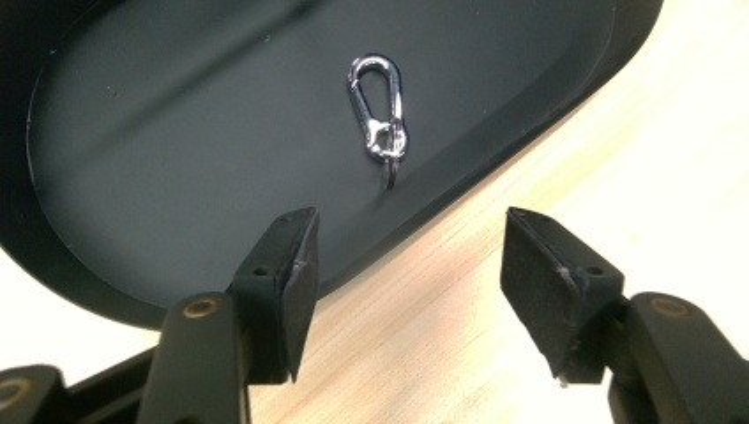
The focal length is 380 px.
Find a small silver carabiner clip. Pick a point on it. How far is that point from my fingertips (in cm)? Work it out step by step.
Where the fingertips would meet: at (407, 237), depth ≈ 11.4 cm
Small silver carabiner clip: at (389, 129), depth ≈ 17.2 cm
Ahead = object depth − fingertip depth = 17.2 − 11.4 = 5.8 cm
Right of the fingertips ≈ -0.3 cm
Down from the fingertips ≈ -4.4 cm
Distance = √(ahead² + right² + down²) = √(5.8² + (-0.3)² + (-4.4)²) = 7.3 cm
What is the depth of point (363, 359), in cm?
16.2
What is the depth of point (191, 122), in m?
0.16
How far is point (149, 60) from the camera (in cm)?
15.9
